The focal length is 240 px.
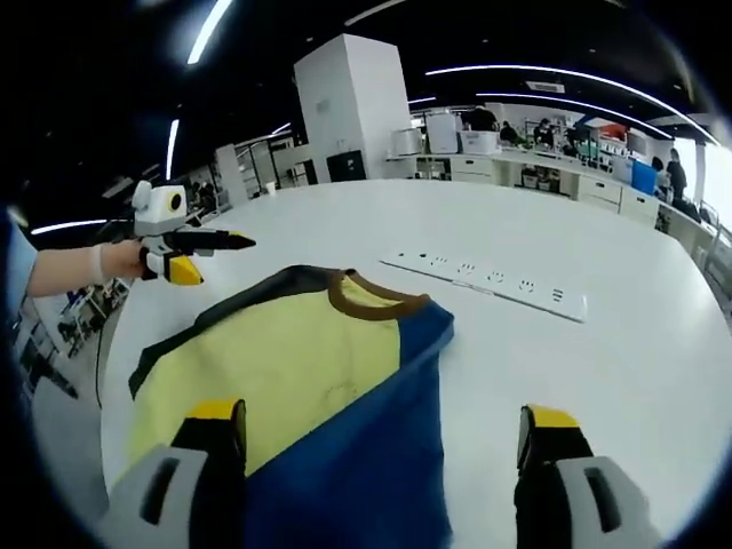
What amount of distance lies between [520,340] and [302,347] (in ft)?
0.711

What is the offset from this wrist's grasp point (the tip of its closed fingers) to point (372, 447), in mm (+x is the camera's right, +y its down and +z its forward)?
(-15, 46, 6)

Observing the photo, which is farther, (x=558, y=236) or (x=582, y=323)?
(x=558, y=236)

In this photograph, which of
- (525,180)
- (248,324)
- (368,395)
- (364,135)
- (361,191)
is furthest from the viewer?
(525,180)

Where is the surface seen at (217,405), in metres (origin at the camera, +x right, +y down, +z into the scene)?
(-0.070, 0.049, 0.080)

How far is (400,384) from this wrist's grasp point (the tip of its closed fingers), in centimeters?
3.9

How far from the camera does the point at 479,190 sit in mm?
639

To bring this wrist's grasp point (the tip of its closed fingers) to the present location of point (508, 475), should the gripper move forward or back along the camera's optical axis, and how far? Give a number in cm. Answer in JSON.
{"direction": "back", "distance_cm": 2.1}

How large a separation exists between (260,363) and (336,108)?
2956 millimetres

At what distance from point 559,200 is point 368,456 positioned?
75.9 centimetres

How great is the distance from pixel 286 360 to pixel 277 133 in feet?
20.236

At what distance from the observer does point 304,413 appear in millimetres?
172

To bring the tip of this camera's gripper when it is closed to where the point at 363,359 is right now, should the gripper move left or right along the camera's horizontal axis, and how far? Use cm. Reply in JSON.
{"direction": "left", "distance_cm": 2.5}

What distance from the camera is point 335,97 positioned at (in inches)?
82.10

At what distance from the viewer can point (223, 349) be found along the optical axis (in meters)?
0.244

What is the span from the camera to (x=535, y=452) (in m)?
0.057

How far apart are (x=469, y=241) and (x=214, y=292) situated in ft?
1.547

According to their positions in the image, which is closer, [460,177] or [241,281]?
[241,281]

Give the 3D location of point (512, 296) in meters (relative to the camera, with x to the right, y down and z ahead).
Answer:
(0.154, 0.005, 0.246)

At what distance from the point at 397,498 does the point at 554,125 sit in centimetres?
601.2

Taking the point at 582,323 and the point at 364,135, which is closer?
the point at 582,323

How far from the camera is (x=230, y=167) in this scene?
13.957 ft

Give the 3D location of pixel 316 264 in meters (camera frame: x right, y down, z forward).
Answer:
(-0.103, -0.046, 0.390)

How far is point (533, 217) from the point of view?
427mm

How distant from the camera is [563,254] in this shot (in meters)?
0.296

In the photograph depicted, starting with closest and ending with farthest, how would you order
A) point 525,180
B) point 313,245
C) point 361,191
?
point 313,245 < point 361,191 < point 525,180

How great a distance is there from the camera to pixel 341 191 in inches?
35.67
